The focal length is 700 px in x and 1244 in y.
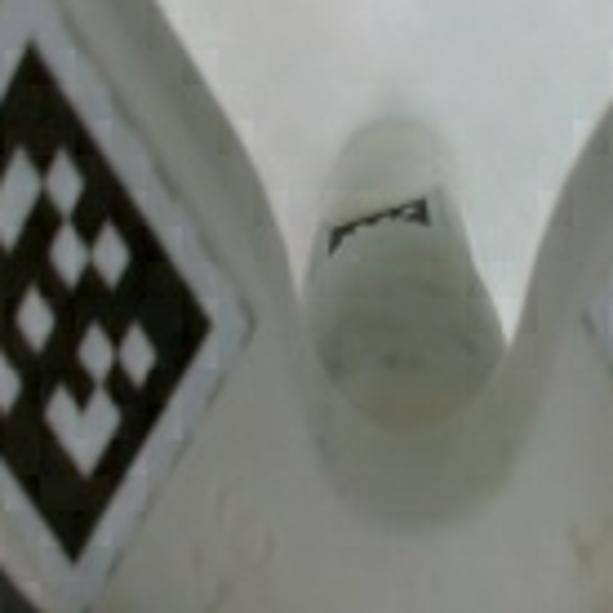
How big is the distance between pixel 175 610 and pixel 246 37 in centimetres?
11.5

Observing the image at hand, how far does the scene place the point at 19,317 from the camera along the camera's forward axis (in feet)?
0.208

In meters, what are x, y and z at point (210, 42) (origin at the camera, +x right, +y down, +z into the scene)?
(-0.023, -0.036, 0.174)

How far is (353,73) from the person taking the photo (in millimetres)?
172

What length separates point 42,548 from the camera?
6.9cm

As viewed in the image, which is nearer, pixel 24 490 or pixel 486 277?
pixel 24 490

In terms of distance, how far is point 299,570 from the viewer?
69 mm

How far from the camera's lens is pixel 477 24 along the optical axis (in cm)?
16.7

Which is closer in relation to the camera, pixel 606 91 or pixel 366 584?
pixel 366 584

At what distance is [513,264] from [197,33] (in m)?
0.085

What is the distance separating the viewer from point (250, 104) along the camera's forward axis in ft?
0.577

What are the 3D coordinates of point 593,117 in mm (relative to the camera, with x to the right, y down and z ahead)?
(71, -26, 169)

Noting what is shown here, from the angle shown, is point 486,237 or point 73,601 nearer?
point 73,601

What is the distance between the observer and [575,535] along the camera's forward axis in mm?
65

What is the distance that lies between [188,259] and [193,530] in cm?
1.6

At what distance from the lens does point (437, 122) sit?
0.172 m

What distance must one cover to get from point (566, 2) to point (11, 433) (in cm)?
14.1

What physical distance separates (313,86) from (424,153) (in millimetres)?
29

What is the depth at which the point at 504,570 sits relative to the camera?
67 mm

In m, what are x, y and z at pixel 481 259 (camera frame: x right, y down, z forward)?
(0.045, -0.007, 0.177)
